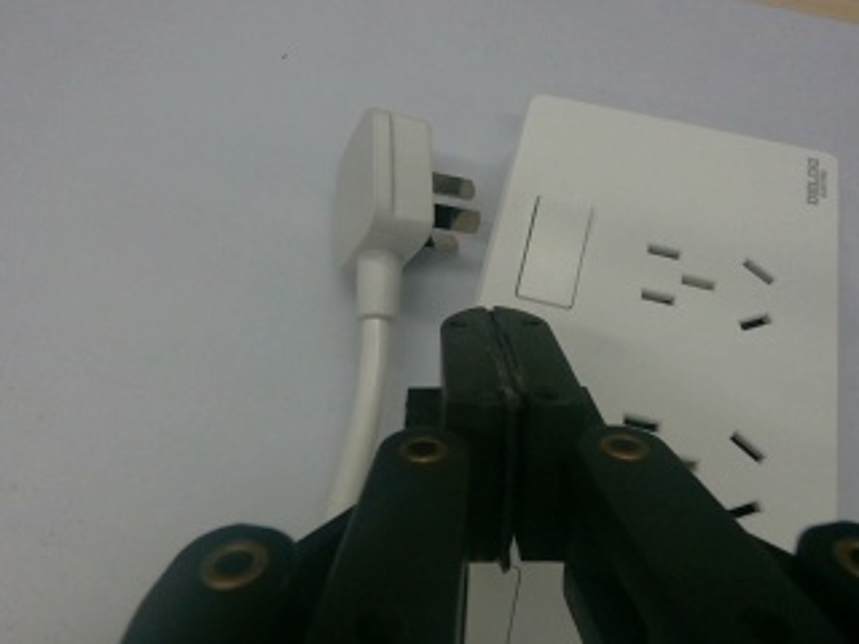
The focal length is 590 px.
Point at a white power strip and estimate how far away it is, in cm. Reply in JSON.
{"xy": [664, 248], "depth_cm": 14.6}
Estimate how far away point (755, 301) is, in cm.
14.1
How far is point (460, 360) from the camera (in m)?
0.085
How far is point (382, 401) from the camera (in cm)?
14.2
